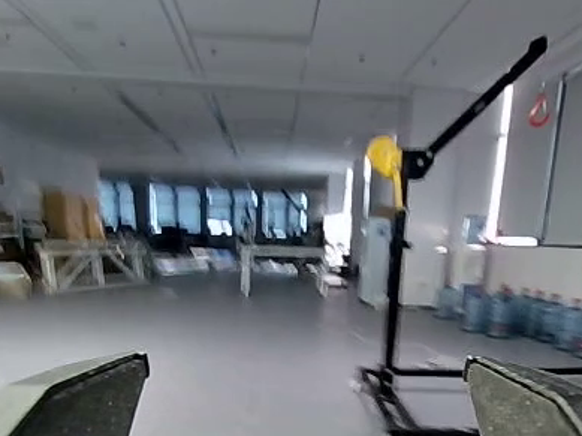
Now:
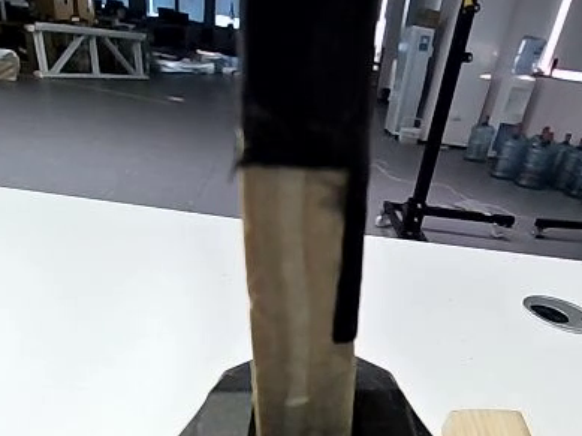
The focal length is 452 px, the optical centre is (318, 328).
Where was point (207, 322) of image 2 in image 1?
out of view
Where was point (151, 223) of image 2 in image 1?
out of view
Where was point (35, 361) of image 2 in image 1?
out of view
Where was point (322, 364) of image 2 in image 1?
out of view
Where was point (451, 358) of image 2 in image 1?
out of view
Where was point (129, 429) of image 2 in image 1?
out of view
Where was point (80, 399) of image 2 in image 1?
out of view
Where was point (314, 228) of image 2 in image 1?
out of view
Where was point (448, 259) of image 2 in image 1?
out of view
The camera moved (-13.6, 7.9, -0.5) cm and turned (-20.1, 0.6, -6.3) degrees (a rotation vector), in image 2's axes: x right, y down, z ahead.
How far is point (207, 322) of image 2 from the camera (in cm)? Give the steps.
Match in image 1: out of view, so can't triangulate
Depth ≈ 29.9 cm
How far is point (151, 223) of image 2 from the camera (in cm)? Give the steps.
Match in image 1: out of view, so can't triangulate
Depth ≈ 42.1 cm
